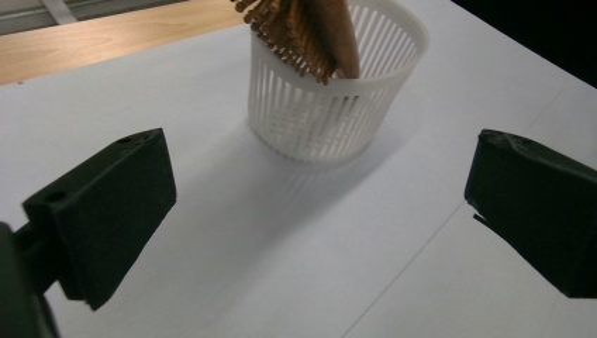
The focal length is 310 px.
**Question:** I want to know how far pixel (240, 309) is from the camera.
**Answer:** Around 7.1 inches

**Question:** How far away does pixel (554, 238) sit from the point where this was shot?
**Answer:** Around 2.6 inches

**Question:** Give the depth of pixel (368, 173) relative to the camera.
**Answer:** Around 10.3 inches

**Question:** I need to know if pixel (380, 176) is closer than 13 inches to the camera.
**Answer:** Yes

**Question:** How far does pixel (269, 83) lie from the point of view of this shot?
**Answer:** Around 8.2 inches

